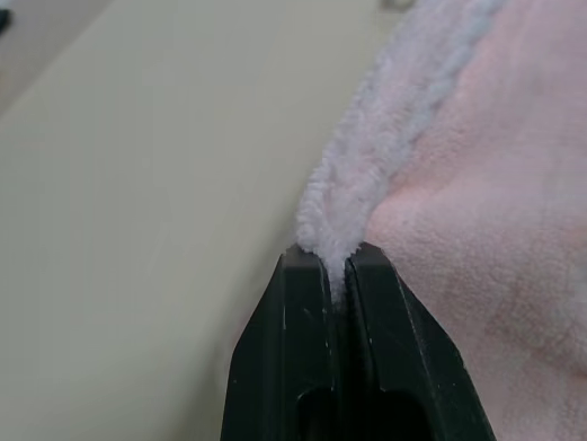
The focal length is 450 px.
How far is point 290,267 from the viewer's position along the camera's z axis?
78 mm

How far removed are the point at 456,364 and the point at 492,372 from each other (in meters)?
0.029

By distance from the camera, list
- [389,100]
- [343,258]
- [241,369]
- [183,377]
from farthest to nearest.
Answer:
[183,377] → [389,100] → [343,258] → [241,369]

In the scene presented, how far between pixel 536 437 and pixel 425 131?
69mm

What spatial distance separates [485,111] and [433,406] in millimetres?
83

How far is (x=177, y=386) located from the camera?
157 mm

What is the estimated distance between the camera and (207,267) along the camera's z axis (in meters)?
0.181

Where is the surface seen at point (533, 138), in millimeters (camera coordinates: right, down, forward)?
(60, -21, 111)

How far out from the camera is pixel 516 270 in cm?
8.7

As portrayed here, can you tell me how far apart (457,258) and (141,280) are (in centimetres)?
14.1

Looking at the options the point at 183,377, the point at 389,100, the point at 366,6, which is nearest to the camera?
the point at 389,100

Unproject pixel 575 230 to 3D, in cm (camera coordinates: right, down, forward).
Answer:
(5.5, 0.2, 8.6)

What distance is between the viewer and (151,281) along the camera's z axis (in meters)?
0.187

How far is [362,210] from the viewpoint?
0.094m

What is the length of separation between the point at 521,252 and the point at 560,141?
0.131ft

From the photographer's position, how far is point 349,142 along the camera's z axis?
99 mm

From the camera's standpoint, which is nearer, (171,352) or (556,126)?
(556,126)

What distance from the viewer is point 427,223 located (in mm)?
95

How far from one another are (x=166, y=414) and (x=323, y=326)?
0.368 ft

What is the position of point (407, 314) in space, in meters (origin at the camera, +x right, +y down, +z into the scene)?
(0.018, 0.014, 0.069)

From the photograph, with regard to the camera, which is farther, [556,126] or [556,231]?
[556,126]

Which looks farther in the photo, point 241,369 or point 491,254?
point 491,254

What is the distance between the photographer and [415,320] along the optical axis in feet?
0.226
